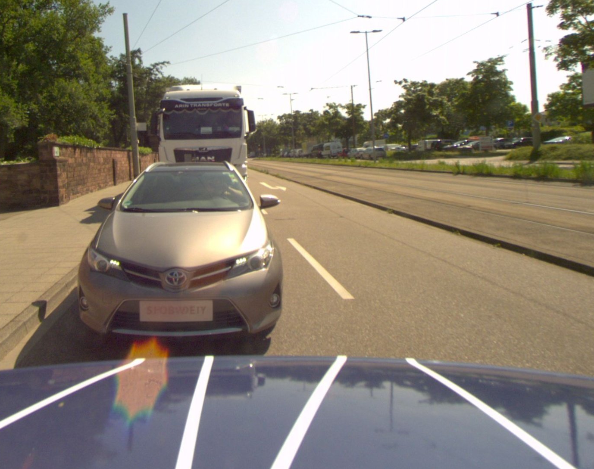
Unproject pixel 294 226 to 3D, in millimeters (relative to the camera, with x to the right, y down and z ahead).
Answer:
(-156, -196, 9103)

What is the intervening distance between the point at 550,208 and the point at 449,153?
38.4m

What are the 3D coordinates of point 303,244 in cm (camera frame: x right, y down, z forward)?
(3, 15, 751)

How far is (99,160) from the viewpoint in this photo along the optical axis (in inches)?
625

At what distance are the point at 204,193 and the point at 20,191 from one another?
1013 centimetres

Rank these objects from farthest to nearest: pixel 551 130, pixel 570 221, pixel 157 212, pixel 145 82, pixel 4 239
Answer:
pixel 551 130, pixel 145 82, pixel 570 221, pixel 4 239, pixel 157 212

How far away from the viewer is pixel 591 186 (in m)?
13.6

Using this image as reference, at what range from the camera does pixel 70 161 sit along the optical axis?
12373 millimetres

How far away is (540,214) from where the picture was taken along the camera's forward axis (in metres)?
9.88

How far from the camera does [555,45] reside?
2283 cm

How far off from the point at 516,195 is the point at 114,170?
54.0 feet

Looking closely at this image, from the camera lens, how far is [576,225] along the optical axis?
344 inches

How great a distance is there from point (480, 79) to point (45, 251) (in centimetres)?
4718

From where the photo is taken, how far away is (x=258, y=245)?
3524 mm

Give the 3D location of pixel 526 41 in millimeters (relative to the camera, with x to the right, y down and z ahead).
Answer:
(15264, -13370, 29071)

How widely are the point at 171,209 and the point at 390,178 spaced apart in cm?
1666

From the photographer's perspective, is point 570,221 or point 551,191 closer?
point 570,221

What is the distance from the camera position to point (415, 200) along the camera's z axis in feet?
42.0

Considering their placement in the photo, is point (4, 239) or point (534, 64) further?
point (534, 64)

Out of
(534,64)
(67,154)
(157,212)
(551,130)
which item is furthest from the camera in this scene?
(551,130)

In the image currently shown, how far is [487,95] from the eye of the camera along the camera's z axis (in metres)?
44.8

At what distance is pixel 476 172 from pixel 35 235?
56.5 ft

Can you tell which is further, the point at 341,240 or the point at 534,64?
the point at 534,64
